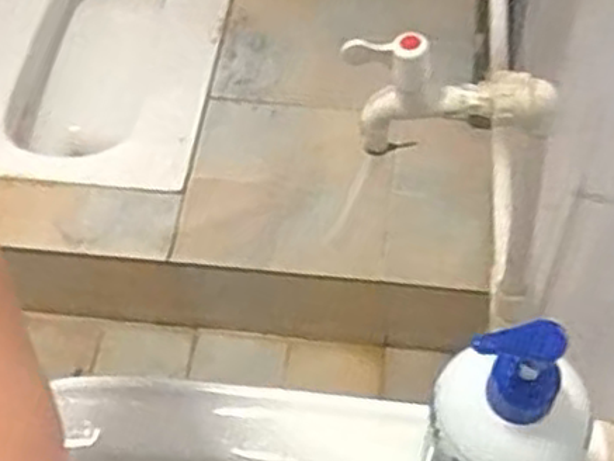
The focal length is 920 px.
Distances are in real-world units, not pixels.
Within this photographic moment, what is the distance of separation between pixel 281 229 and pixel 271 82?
0.984ft

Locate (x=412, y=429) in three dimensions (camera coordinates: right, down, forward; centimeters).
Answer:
(6.2, 11.8, 53.7)

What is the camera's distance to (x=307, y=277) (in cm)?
130.7

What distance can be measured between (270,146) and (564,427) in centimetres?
105.6

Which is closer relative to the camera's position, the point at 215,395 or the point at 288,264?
the point at 215,395

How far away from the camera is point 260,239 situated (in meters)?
1.336

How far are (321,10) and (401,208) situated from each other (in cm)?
46.8

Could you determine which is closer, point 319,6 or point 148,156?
point 148,156

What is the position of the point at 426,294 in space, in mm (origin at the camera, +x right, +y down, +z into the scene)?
(167, 89, 1281)

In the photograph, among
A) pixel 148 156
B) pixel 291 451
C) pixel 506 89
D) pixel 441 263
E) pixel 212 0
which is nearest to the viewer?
pixel 291 451

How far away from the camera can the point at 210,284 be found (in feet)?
4.471

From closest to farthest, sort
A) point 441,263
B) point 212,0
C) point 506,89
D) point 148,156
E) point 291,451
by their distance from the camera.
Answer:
1. point 291,451
2. point 506,89
3. point 441,263
4. point 148,156
5. point 212,0

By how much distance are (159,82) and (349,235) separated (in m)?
0.487

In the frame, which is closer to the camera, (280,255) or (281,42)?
(280,255)

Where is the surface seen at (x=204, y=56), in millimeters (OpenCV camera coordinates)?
(-172, -292, 1578)

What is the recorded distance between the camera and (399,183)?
1341 millimetres

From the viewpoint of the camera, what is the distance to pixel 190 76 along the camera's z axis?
5.185 ft

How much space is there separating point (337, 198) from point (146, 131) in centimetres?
36.3

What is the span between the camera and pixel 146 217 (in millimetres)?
1357

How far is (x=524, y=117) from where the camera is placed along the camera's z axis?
662mm

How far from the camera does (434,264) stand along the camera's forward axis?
1.285 m

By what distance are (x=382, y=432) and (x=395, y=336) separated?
84.9 centimetres

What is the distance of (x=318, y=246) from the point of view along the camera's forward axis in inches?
51.87
